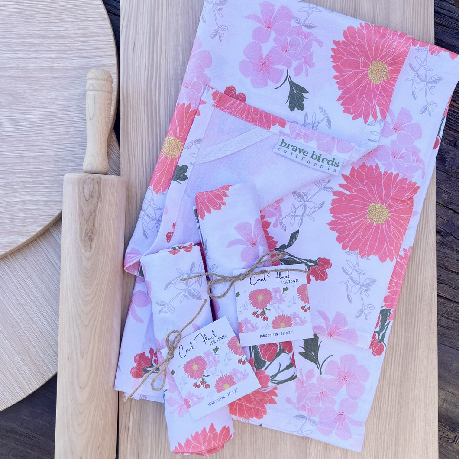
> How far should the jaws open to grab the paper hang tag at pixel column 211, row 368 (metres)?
I'd estimate 0.084 m.
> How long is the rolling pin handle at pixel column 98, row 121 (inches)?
It's 4.1 in long.
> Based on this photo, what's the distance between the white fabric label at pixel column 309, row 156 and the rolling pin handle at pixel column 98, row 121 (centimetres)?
They're about 22.1 cm apart.
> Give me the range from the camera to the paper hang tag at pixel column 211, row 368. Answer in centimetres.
Somewhere near 55.5 cm.
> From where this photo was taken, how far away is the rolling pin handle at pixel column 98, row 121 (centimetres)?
That's 56.9 cm.
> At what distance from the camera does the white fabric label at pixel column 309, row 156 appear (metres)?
I'd say 0.593 m.
